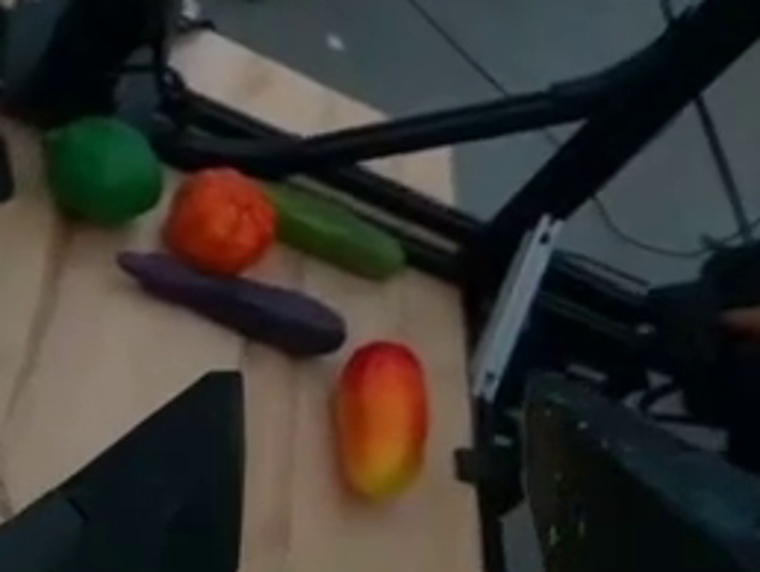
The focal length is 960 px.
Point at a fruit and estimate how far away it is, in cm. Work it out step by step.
Location: (101, 157)
Endpoints: (48, 172), (160, 172)
Size in pixels = 160 - 48 = 112 px
True size ≈ 7.5 cm
Depth = focal length * true size / size in pixels = 960 * 7.5 / 112 = 64.3 cm
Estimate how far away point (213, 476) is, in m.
0.08
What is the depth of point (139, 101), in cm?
71.3
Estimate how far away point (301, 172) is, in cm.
74.7
